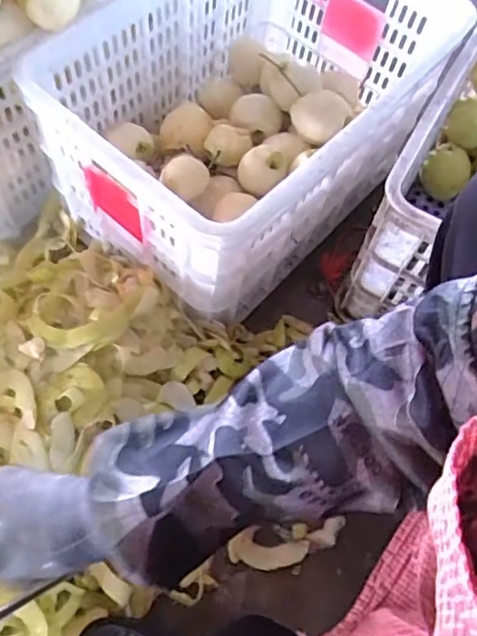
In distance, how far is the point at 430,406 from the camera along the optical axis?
347 mm

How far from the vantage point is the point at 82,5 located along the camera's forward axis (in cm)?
66.4

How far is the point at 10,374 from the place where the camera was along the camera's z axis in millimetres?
692

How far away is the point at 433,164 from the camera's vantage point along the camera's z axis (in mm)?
952

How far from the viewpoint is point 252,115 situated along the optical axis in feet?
2.862

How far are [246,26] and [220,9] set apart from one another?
9.7cm

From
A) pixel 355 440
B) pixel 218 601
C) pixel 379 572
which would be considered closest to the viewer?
pixel 355 440

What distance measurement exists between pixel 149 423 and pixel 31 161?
0.547m

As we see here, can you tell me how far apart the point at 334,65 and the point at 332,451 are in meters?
0.778

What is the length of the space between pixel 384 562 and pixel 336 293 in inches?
16.95

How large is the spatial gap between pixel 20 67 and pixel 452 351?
22.04 inches

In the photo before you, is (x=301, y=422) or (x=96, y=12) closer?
(x=301, y=422)

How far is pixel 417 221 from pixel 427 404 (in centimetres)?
33.9

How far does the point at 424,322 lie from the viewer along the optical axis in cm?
34.3

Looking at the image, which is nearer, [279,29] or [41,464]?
[41,464]

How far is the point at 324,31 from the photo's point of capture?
3.064ft

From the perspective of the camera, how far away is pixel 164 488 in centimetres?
35.3

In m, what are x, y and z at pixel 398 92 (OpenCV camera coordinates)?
(0.207, -0.292, 0.756)

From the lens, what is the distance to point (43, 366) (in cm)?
69.5

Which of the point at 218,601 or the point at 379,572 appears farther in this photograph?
the point at 218,601

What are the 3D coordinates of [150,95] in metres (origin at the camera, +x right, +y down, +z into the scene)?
(-0.135, -0.338, 0.876)

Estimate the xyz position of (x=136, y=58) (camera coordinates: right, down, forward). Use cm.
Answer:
(-14.2, -36.1, 79.7)

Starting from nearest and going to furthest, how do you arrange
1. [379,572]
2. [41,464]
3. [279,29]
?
[379,572]
[41,464]
[279,29]
